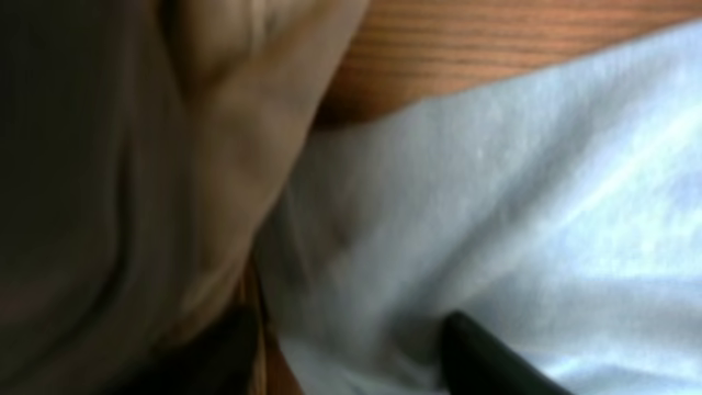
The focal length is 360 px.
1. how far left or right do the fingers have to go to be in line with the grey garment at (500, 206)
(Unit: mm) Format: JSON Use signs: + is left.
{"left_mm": -39}
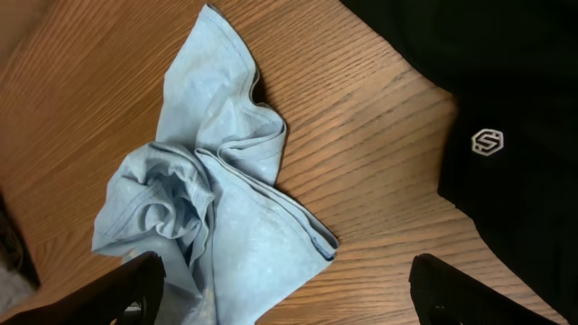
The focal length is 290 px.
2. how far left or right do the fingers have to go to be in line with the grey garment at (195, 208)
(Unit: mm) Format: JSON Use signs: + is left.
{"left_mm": 90}
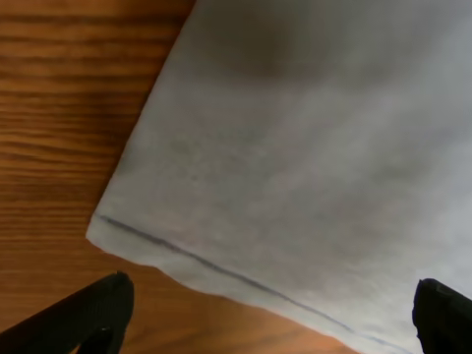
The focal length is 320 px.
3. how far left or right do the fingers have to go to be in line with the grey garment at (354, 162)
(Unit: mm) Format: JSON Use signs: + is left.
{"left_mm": -30}
